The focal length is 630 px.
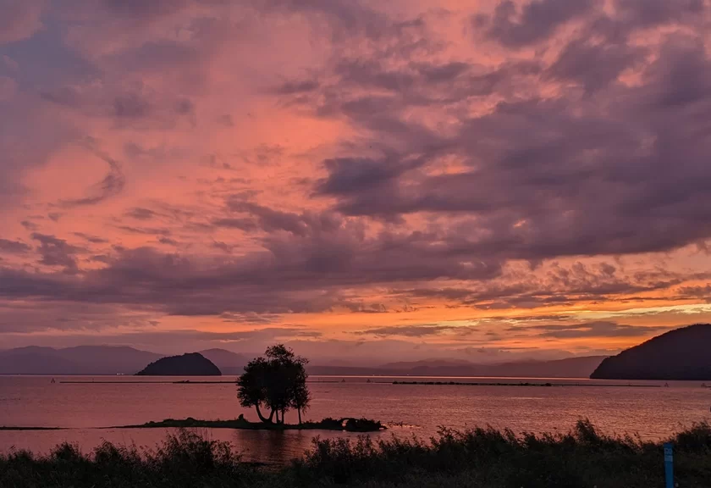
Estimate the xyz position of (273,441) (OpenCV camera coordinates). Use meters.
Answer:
(-9.60, 23.23, 73.75)

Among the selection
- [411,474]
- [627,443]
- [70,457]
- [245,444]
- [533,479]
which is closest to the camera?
[533,479]

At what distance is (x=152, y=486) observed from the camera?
897 inches

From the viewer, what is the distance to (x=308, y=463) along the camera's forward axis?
26.5 meters

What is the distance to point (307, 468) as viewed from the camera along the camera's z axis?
25.3 m

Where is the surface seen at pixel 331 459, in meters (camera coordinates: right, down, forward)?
(-0.97, 8.68, 25.28)

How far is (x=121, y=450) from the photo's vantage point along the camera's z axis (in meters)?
28.8

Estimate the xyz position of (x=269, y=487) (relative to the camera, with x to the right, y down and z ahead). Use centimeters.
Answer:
(-297, 840, 2167)

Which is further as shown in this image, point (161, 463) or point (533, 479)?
point (161, 463)

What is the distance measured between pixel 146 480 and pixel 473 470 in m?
12.7

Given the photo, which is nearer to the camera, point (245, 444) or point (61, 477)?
point (61, 477)

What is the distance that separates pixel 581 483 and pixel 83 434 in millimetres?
73930

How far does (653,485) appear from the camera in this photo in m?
20.8

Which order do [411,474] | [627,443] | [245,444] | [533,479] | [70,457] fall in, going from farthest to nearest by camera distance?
1. [245,444]
2. [627,443]
3. [70,457]
4. [411,474]
5. [533,479]

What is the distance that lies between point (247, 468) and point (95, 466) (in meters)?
6.43

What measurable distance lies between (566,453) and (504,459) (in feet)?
9.74

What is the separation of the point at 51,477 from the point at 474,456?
59.0 feet

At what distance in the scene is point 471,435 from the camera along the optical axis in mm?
32688

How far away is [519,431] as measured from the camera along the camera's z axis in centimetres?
7656

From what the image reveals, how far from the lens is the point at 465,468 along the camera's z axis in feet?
84.9

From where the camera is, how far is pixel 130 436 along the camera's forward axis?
7194 cm

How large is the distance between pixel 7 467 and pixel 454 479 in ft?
64.8
